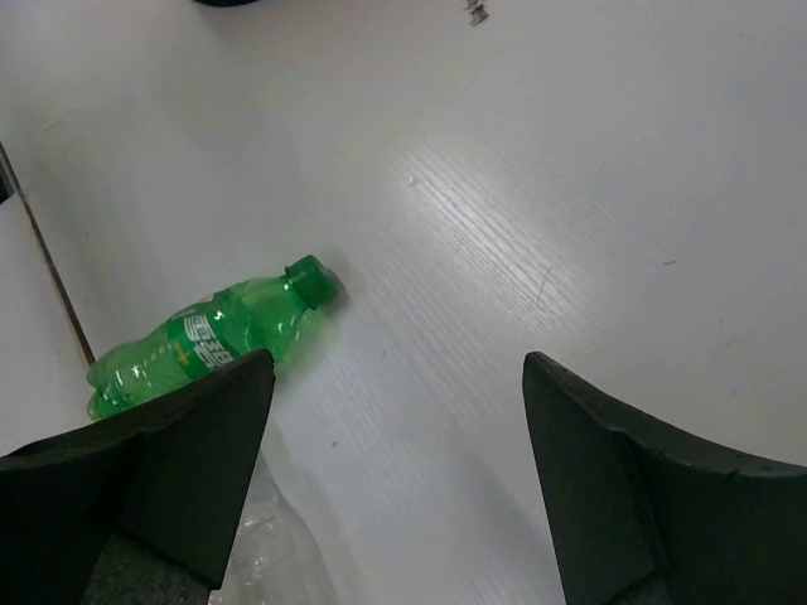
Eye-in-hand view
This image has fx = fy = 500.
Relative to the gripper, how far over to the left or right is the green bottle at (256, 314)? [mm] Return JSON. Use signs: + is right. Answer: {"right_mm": -87}
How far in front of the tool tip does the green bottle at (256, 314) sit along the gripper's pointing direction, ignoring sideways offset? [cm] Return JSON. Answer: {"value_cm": 9.7}
